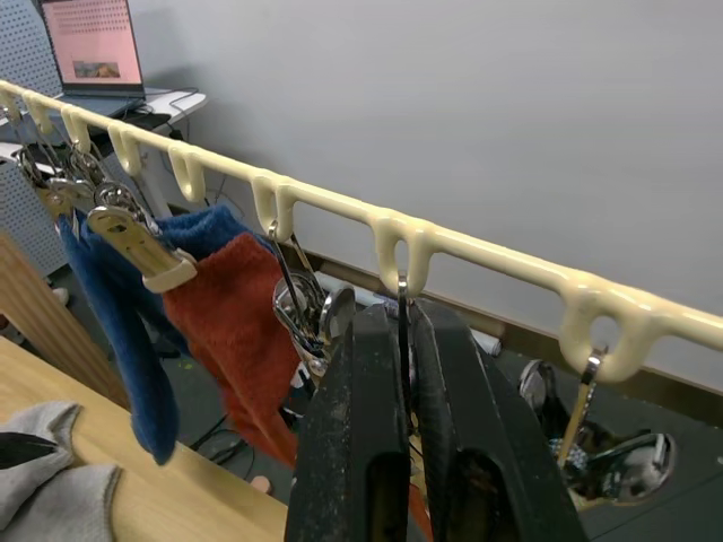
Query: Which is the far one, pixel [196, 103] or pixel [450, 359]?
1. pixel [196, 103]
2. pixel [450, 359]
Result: 1. pixel [196, 103]
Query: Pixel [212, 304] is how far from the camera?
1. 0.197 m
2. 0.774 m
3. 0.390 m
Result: 1. 0.197 m
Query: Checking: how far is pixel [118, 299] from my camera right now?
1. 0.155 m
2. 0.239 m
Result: 2. 0.239 m
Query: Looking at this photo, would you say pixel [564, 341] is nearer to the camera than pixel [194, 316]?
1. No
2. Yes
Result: 2. Yes
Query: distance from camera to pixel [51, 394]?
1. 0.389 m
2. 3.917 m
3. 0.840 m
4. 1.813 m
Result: 1. 0.389 m
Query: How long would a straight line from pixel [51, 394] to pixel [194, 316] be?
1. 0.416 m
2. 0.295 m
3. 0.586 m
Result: 2. 0.295 m
